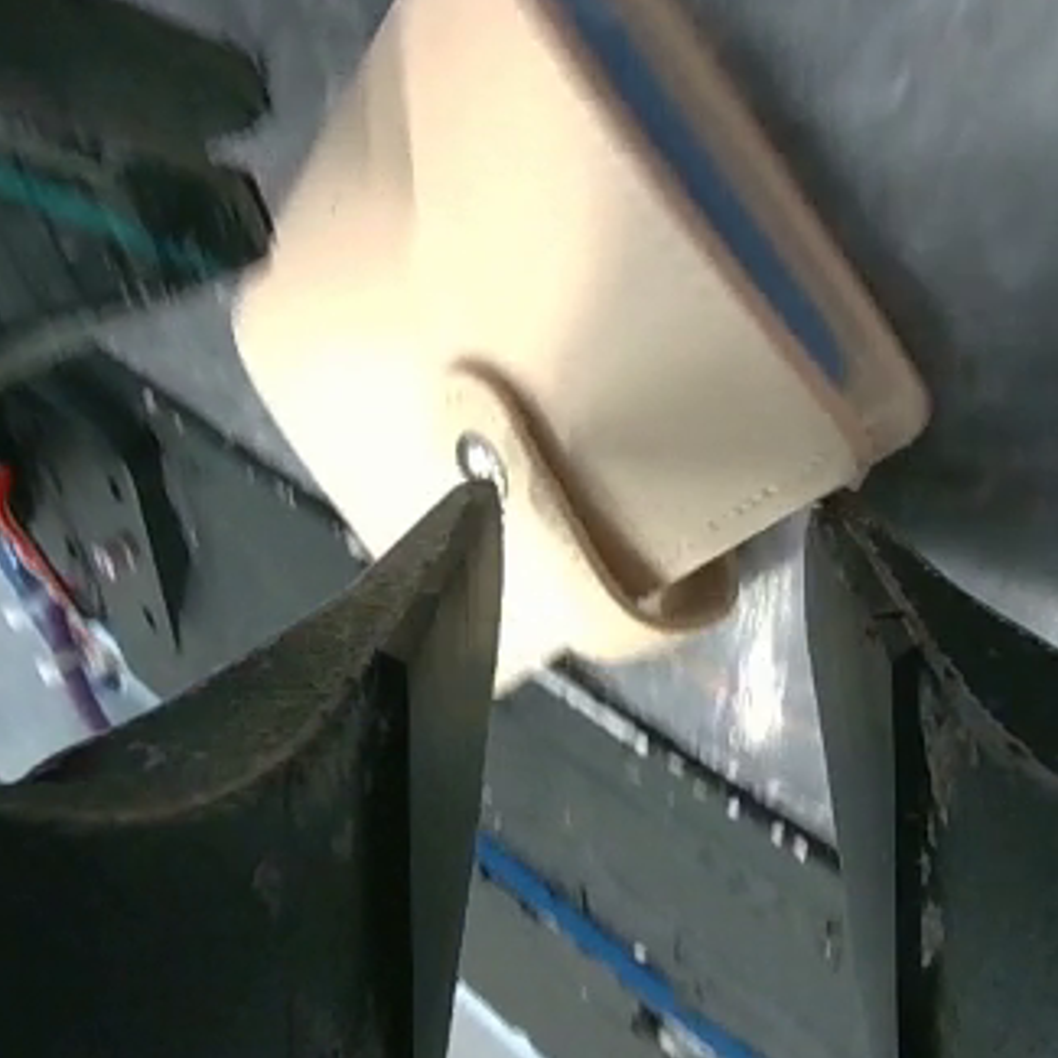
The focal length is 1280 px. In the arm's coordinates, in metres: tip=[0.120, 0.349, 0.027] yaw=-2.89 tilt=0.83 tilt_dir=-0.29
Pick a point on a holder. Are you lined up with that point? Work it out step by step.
Holder: pixel (574, 317)
Spot straight below the gripper: (657, 512)
Gap right in the picture ≈ -0.011 m
Gap up in the picture ≈ 0.023 m
Picture right, in the arm's axes = (cos(yaw), sin(yaw)) = (cos(-2.89), sin(-2.89)) = (-0.969, -0.249)
Picture up, in the arm's axes = (-sin(yaw), cos(yaw)) = (0.249, -0.969)
Move = gap right · picture right + gap up · picture up = -0.011 · (-0.969, -0.249) + 0.023 · (0.249, -0.969) = (0.016, -0.020) m
Target = tip + move = (0.120, 0.349) + (0.016, -0.020) = (0.136, 0.329) m
Distance to move = √(0.016² + (-0.020)²) = 0.026 m
Lined up (within 0.02 m)? 0.026 ≥ 0.02, so no
